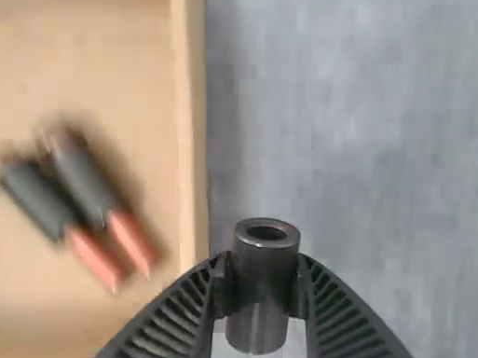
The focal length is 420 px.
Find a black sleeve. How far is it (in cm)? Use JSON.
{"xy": [260, 315], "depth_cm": 12.0}
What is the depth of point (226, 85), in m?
0.198
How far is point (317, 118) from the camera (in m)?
0.194
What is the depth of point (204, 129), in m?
0.170
